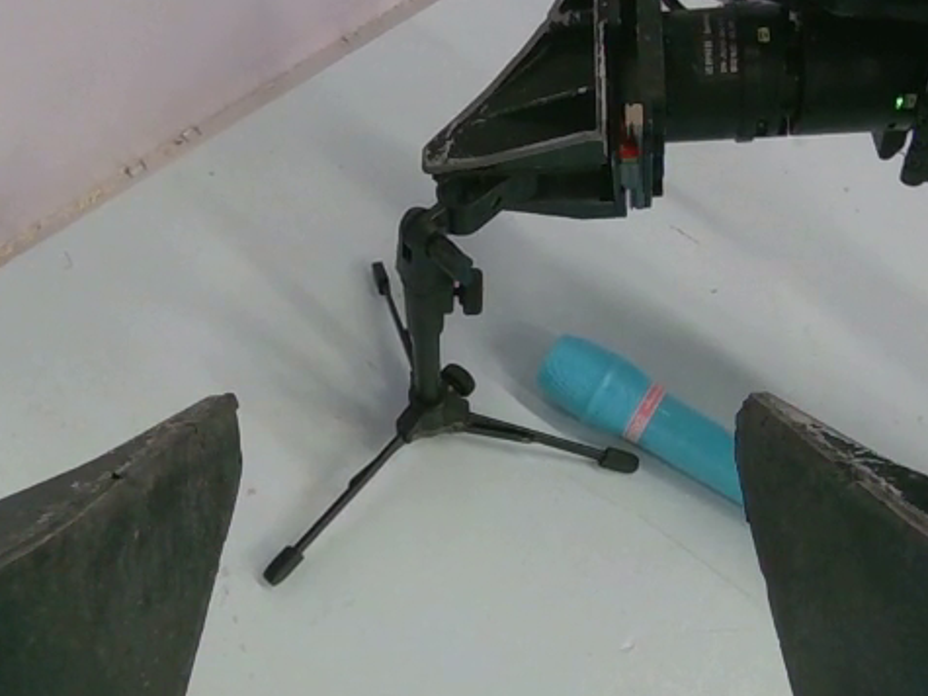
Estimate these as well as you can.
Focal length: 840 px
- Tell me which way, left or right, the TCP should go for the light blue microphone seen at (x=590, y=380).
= right
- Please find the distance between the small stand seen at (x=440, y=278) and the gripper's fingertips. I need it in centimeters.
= 22.1
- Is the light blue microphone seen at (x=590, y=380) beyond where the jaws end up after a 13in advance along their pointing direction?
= no
